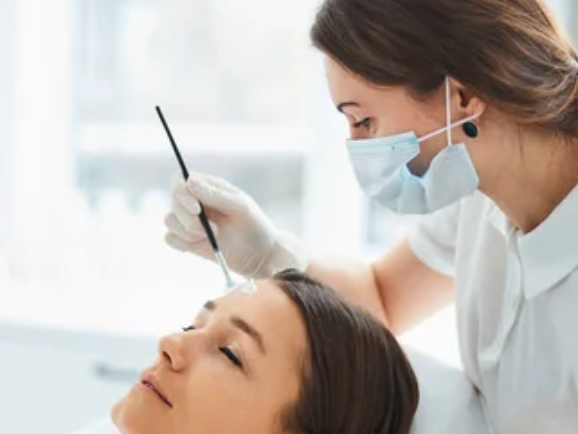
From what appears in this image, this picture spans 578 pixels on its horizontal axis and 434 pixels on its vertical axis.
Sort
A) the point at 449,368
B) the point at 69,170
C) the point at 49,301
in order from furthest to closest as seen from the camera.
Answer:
the point at 69,170 → the point at 49,301 → the point at 449,368

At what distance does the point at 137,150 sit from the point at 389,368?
70.4 inches

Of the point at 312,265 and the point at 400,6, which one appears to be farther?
the point at 312,265

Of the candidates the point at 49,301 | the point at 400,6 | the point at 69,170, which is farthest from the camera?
the point at 69,170

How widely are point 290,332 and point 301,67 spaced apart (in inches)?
66.4

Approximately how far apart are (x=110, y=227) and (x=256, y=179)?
507 millimetres

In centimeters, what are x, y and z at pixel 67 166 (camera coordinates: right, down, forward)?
(-56, -13, 298)

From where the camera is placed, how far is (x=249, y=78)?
303 cm

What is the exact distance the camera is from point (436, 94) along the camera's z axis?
1.34 m

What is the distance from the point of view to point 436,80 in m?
1.33

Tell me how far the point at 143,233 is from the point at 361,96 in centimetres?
139

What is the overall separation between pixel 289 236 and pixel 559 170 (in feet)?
1.49

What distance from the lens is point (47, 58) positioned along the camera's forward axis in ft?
9.54

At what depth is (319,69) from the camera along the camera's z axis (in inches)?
111

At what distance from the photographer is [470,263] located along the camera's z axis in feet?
5.08

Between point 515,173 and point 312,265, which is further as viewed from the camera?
point 312,265

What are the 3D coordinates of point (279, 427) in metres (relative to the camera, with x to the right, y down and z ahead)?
(-0.01, 0.24, 1.34)

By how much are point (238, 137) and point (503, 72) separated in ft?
5.84

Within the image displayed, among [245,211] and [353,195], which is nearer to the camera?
[245,211]

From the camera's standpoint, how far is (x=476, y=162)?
4.52 feet

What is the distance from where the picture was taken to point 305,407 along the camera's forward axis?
1.35 meters

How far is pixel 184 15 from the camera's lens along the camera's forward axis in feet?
9.96

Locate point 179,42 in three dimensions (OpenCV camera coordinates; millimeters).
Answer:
(-281, -446, 3048)
